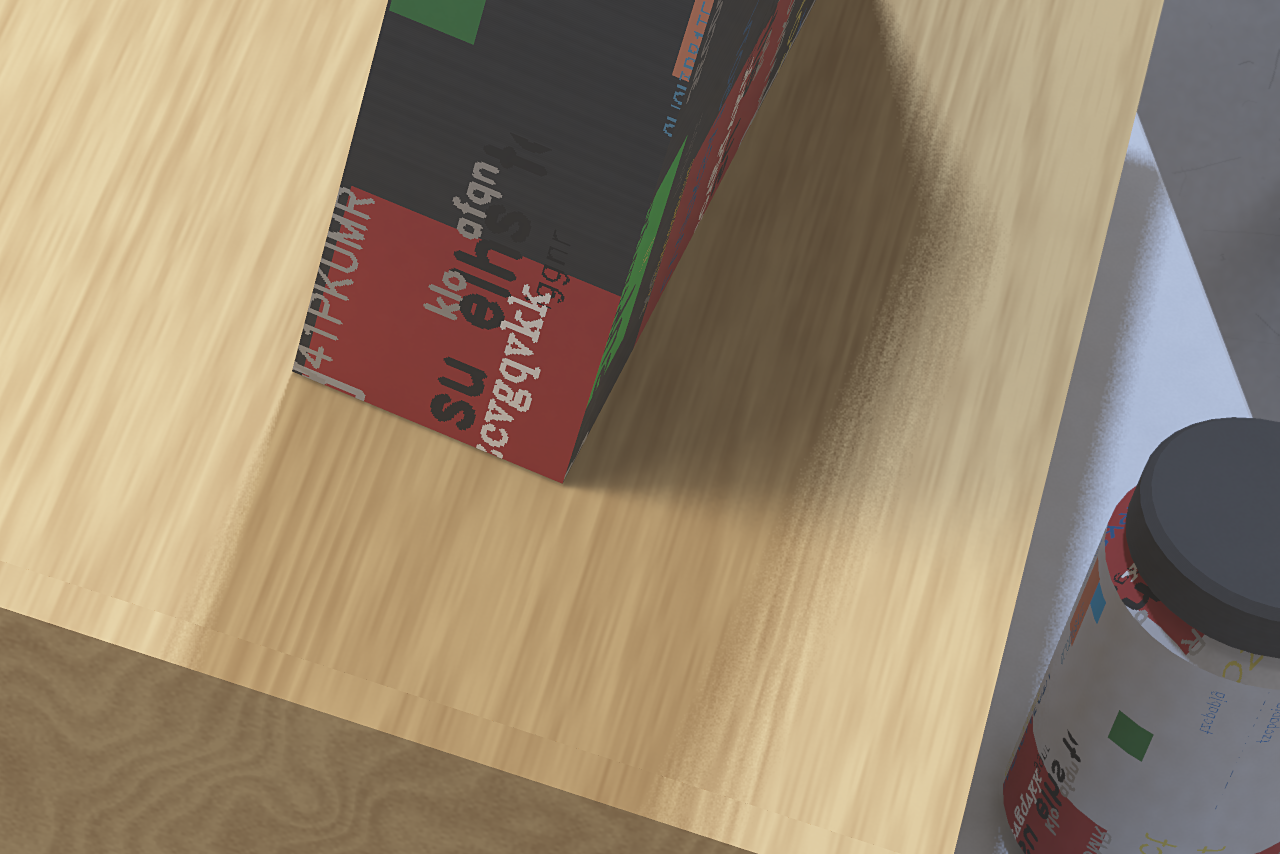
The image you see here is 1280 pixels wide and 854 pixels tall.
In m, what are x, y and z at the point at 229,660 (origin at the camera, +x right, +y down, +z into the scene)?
(-0.072, 0.041, 0.994)

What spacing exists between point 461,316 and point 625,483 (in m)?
0.048

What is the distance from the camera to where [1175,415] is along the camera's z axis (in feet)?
4.562

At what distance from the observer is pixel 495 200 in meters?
1.002

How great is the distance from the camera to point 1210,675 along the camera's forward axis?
1.206 m

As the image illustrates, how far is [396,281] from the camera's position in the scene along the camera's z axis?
1.023m

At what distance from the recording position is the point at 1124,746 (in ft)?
4.037

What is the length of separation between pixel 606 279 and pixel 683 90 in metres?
0.048

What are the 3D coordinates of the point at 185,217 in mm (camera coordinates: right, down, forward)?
(-86, -40, 1069)

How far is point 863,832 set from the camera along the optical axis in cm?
100.0

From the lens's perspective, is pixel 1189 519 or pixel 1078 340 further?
pixel 1189 519

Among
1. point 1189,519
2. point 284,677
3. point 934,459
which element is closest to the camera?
point 284,677

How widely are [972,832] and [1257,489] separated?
11.5 centimetres

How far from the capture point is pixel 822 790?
39.55 inches

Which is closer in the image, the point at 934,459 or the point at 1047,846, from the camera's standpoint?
the point at 934,459

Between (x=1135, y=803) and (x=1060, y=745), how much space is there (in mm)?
22

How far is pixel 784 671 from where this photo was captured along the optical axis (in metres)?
1.022

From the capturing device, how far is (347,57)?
1.110m

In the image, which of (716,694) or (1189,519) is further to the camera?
(1189,519)

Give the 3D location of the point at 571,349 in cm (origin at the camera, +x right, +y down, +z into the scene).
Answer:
(-1.2, -1.4, 101.9)

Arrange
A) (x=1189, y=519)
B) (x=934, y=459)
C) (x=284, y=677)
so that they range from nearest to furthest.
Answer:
(x=284, y=677) < (x=934, y=459) < (x=1189, y=519)

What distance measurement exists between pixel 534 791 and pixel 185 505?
84 millimetres

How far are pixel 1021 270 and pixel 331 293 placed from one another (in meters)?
0.154
